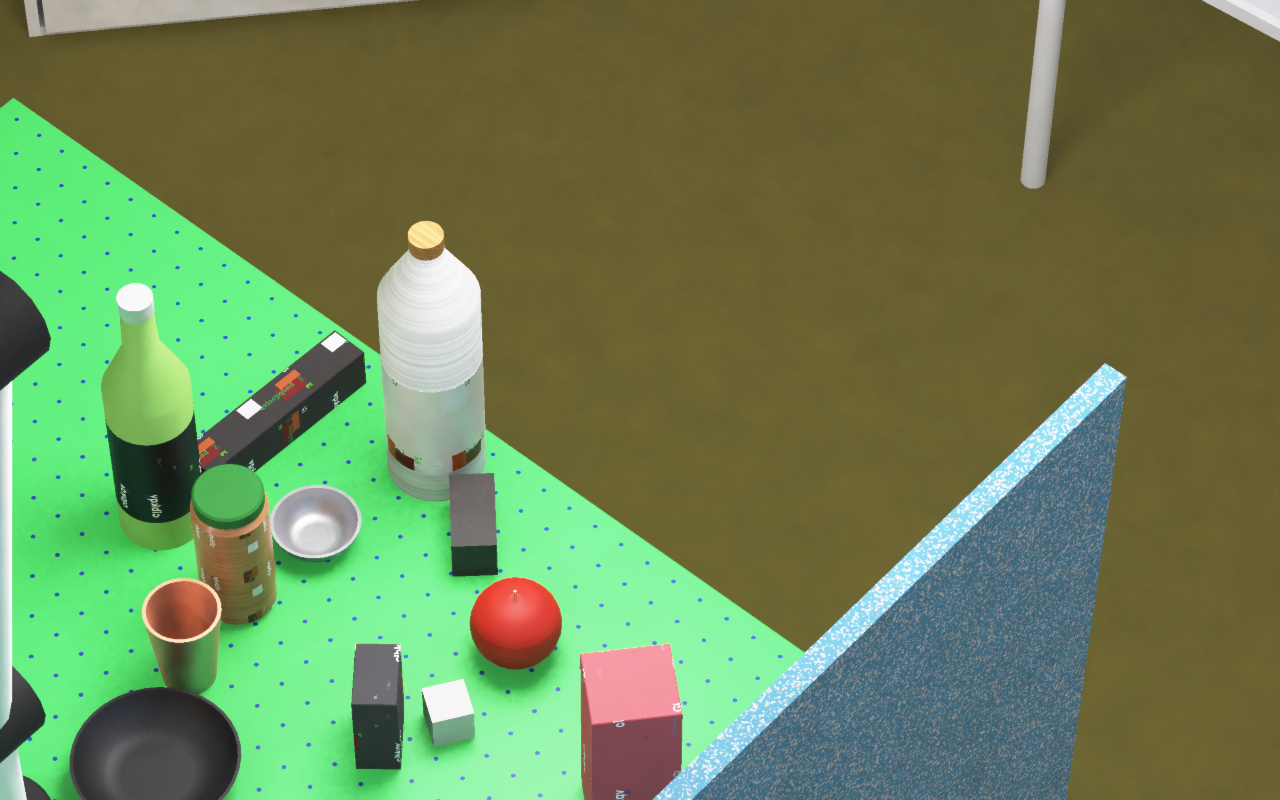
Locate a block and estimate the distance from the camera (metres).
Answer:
(473,524), 3.946 metres

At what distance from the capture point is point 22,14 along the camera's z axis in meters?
5.347

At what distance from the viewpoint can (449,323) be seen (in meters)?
3.834

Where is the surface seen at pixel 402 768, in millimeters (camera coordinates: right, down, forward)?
(-200, 310, 3842)

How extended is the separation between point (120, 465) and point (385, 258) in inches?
49.01

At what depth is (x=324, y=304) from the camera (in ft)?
16.655

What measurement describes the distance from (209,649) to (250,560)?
0.275 ft

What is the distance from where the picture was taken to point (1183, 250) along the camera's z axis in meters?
5.132

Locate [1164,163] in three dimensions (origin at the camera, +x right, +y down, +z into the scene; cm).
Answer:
(60.0, -27.0, 521.2)

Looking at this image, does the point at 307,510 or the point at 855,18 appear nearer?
the point at 307,510

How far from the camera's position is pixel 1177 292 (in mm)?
5094

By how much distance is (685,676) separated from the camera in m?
3.902

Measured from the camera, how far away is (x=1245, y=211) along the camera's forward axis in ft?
16.956

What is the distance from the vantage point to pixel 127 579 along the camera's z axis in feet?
12.999

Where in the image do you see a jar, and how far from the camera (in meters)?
(234, 541), 3.832 meters

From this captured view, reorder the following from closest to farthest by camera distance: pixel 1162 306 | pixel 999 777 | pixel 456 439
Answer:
pixel 999 777 < pixel 456 439 < pixel 1162 306

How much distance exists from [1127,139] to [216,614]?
173.4 centimetres

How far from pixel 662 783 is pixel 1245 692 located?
3.941 ft

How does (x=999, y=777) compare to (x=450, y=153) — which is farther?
(x=450, y=153)
